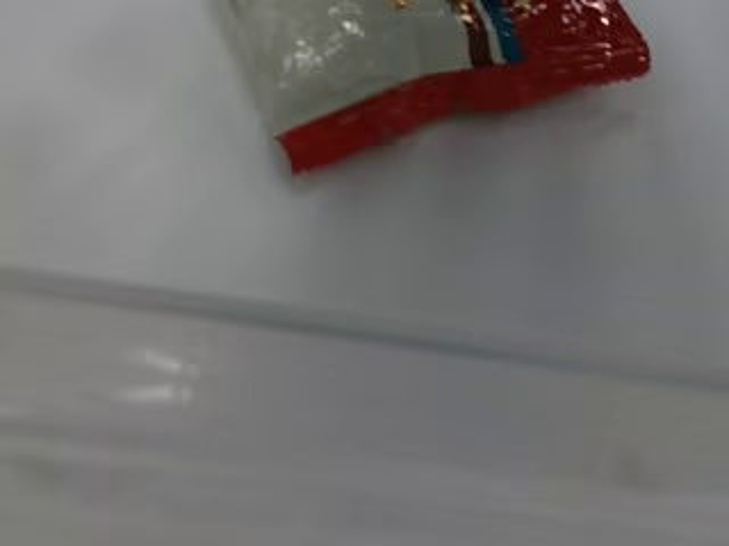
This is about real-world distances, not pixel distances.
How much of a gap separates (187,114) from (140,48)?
0.84 inches

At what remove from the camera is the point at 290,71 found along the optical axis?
0.143 metres

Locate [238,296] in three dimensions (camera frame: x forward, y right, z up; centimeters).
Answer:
(13.7, -2.6, -0.5)

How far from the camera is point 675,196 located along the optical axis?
0.166m

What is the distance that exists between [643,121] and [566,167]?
2.8cm

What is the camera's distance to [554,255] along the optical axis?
6.04 inches

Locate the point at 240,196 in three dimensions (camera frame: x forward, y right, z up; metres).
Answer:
(0.143, -0.026, 0.016)

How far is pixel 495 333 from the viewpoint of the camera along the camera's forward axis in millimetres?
145

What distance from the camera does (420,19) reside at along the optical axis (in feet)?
0.480

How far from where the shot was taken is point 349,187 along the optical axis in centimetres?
14.7

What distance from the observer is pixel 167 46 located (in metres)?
0.157

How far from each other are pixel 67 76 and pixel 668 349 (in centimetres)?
14.2

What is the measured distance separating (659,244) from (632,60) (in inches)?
1.70

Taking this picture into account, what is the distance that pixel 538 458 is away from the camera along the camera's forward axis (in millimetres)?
136

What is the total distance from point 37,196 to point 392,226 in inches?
2.79

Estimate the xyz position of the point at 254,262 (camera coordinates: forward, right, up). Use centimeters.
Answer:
(13.9, -2.3, 0.2)

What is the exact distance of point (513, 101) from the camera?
159mm

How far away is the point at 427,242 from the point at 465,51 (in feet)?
0.139
